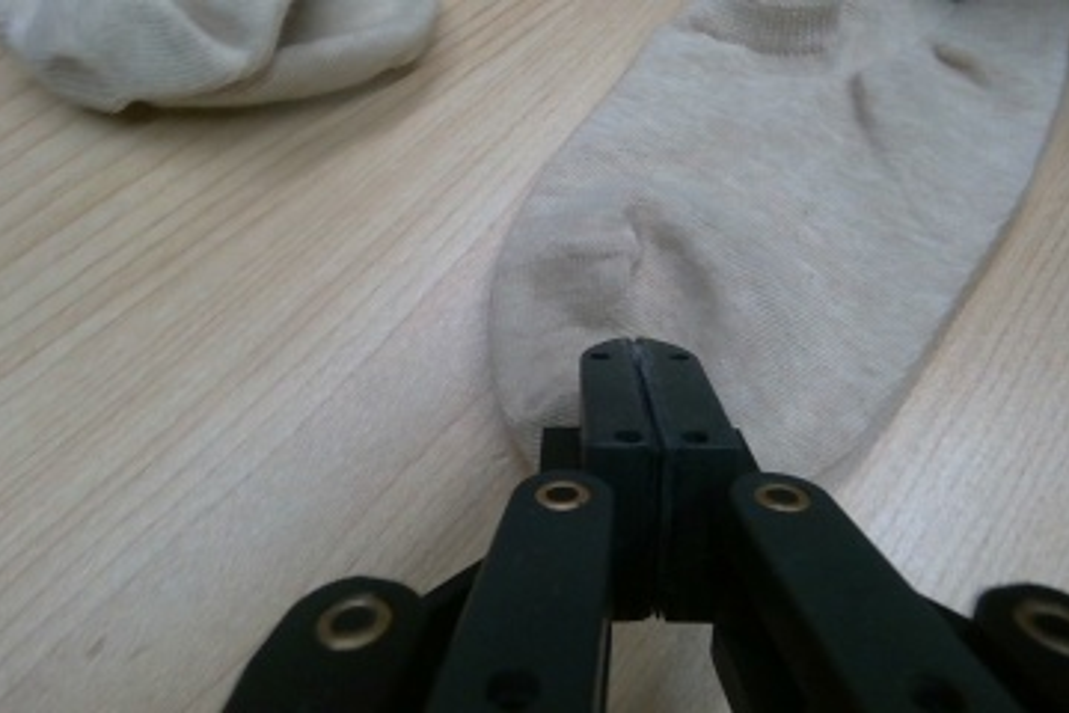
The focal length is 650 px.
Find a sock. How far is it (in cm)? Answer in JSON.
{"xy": [761, 221], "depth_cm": 12.4}
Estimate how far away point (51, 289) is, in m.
0.116
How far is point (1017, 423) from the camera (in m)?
0.125
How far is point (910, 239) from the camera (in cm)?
13.7
